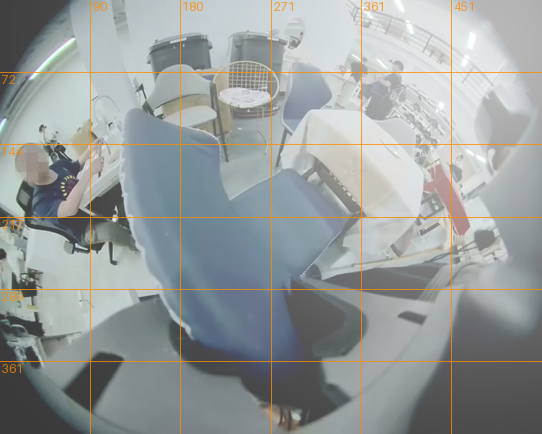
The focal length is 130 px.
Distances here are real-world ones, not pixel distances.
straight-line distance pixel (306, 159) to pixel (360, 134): 31cm
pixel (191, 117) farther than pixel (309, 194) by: 12cm
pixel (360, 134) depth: 42cm
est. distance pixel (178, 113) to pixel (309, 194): 111cm
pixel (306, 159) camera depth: 67cm
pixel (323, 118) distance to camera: 43cm
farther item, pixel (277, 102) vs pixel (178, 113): Pixel (277, 102)
